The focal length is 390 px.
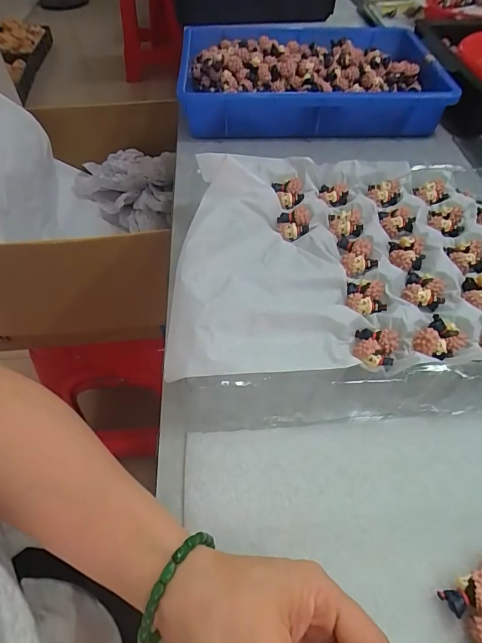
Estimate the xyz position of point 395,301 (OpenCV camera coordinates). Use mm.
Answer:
(128, -16, 325)

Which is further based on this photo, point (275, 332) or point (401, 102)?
point (401, 102)

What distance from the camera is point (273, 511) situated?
255 millimetres

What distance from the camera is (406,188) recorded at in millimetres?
420

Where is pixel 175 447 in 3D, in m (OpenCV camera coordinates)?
(-0.048, 0.092, 0.285)

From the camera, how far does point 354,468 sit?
27.4 cm

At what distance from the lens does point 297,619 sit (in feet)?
0.601

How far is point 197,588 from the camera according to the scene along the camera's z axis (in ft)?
0.599

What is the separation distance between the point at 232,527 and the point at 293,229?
0.853 feet

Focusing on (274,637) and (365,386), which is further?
(365,386)

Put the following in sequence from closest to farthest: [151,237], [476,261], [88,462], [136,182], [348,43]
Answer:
[88,462] → [476,261] → [151,237] → [348,43] → [136,182]

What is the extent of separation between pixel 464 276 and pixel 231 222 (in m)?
0.213

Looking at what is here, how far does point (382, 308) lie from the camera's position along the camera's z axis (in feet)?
1.053

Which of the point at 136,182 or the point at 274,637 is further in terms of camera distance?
the point at 136,182

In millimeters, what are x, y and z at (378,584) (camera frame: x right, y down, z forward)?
(81, 156, 232)

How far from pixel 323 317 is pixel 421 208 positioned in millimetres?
186

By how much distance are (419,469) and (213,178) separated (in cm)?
30.4

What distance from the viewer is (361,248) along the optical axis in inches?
13.98

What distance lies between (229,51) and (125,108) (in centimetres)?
24.7

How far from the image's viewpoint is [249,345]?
0.920 feet

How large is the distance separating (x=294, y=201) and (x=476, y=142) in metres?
0.352

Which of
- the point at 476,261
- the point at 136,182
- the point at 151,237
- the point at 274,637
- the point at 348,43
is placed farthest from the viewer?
the point at 136,182

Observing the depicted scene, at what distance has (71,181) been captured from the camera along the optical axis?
77.0 cm
